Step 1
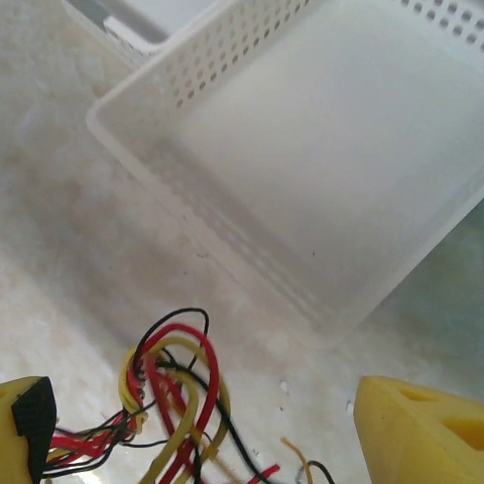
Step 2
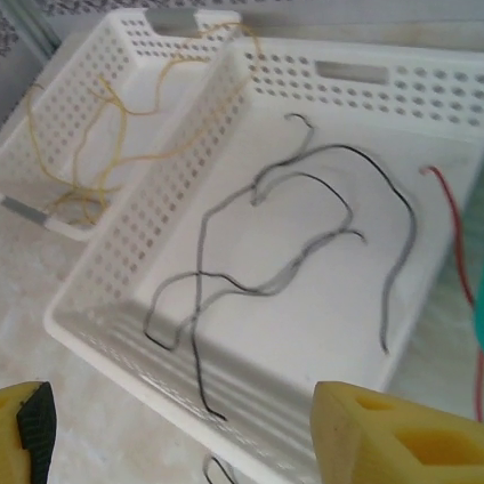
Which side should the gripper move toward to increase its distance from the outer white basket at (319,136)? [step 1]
left
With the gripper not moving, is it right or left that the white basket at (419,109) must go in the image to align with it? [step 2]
left
